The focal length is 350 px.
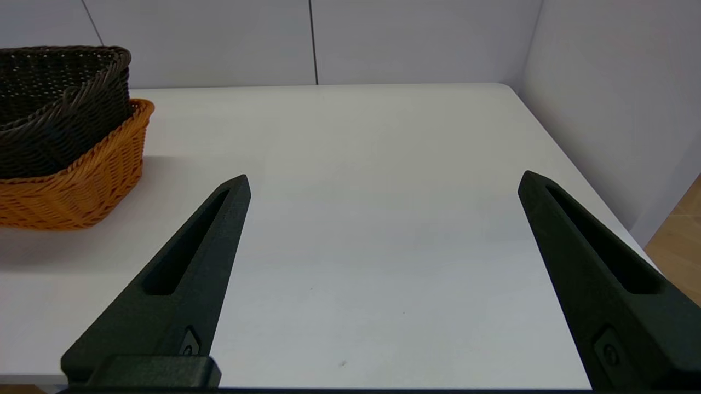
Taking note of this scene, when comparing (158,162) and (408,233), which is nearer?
(408,233)

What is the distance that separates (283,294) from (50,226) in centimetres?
28.7

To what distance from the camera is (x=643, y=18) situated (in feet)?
1.305

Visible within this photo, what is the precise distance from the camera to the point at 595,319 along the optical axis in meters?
0.083

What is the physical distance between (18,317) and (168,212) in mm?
161

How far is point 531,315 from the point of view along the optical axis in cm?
29.7

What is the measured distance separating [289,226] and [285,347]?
5.67 inches

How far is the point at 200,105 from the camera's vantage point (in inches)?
26.64

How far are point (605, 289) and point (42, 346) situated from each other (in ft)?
1.280

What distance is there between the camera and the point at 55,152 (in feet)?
1.089

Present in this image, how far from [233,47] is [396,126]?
37.3 cm

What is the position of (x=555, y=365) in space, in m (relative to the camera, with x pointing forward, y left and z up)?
(0.263, -0.153, -0.125)

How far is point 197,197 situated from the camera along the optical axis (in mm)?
446

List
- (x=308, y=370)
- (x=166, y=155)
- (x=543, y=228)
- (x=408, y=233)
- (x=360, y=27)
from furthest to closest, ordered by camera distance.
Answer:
(x=360, y=27) > (x=166, y=155) > (x=408, y=233) > (x=308, y=370) > (x=543, y=228)

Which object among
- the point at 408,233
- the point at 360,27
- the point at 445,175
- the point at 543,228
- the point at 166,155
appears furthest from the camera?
the point at 360,27

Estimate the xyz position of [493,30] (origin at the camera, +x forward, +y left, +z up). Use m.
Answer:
(0.653, -0.265, 0.313)

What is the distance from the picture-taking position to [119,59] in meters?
0.398

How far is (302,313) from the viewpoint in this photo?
30.7cm

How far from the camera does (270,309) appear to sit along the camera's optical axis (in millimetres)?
312

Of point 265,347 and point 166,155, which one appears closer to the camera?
point 265,347

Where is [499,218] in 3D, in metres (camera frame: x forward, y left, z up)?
(0.395, -0.166, -0.021)

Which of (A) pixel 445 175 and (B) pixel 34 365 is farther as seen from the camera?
(A) pixel 445 175

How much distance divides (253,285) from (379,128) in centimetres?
34.2
